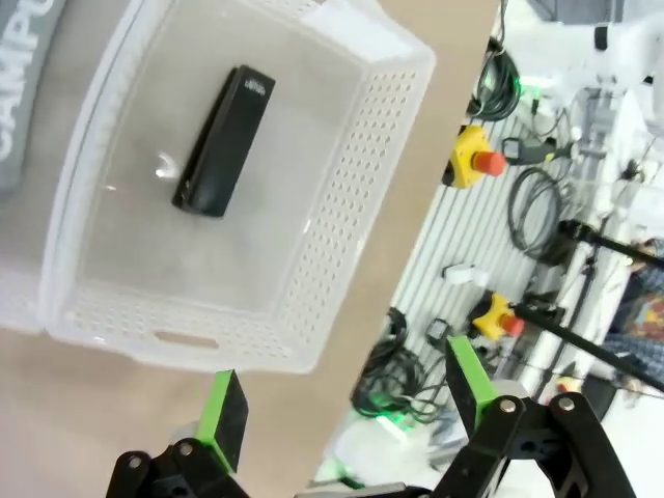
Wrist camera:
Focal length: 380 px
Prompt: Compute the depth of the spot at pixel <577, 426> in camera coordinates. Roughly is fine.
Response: 8cm

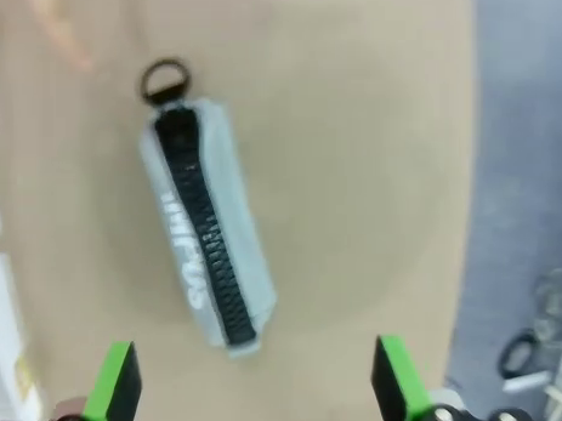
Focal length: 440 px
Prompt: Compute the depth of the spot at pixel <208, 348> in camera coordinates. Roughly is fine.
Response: 44cm

